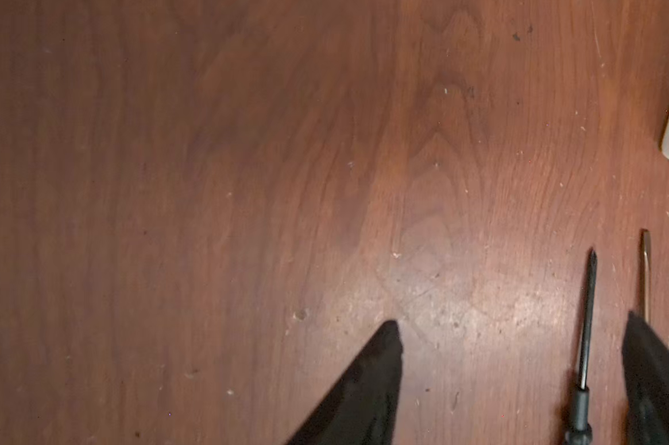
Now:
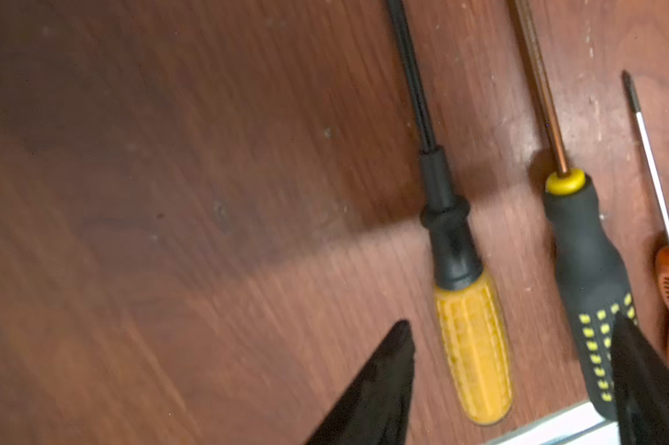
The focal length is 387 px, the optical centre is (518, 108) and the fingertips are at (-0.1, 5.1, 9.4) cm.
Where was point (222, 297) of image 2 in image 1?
out of view
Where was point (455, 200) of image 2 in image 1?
[586, 426]
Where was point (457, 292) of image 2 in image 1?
out of view
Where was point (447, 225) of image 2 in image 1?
[580, 443]
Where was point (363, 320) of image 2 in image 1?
out of view
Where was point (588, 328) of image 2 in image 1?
out of view
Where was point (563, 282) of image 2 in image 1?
out of view
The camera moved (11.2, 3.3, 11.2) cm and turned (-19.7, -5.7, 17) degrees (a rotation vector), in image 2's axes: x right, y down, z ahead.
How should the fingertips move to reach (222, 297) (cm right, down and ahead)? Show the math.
Match in image 1: out of view, so can't triangulate
Depth by eye ≈ 12.4 cm
Right of the camera ≈ -9.5 cm
Down from the camera ≈ 5.7 cm
Offset = (right, down, depth) - fingertips = (-9.5, 5.7, 12.4) - (-0.1, 5.1, 9.4) = (-9.4, 0.6, 3.0) cm
Between the fingers? no
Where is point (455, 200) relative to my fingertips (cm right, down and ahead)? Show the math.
Match in image 1: (586, 426)
Lens distortion: small
Corrected for the turn = (586, 426) rotated by (19.7, 5.7, -17) degrees = (671, 222)
Disparity in x = 671 - 455 = 216 px
Pixels from centre = 671 - 518 = 153 px
Depth = (focal length · move right - pixels from centre · move ahead) / disparity = (387 · 11.2 - 153 · 11.2) / 216 = (4334.4 - 1713.6) / 216 = 2620.8 / 216 = 12.1 cm
Right of the camera ≈ -2.0 cm
Down from the camera ≈ 2.7 cm
Offset = (right, down, depth) - fingertips = (-2.0, 2.7, 12.1) - (-0.1, 5.1, 9.4) = (-1.9, -2.4, 2.7) cm
Between the fingers? no
